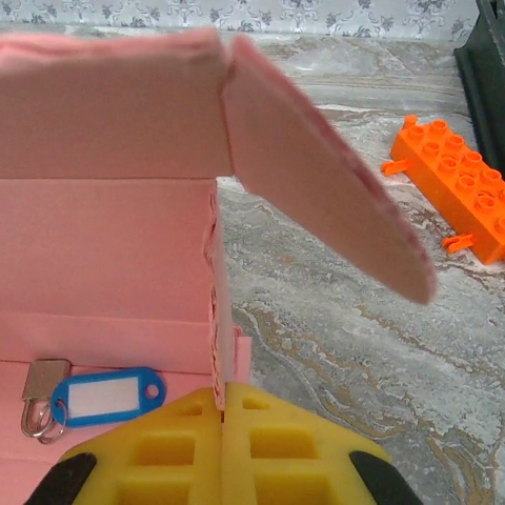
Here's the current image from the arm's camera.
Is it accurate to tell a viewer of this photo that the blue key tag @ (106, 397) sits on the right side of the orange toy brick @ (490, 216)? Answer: no
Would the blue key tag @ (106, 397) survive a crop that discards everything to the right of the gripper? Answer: yes
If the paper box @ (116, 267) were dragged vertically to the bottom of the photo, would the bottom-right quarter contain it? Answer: no
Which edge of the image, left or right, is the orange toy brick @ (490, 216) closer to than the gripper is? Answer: right
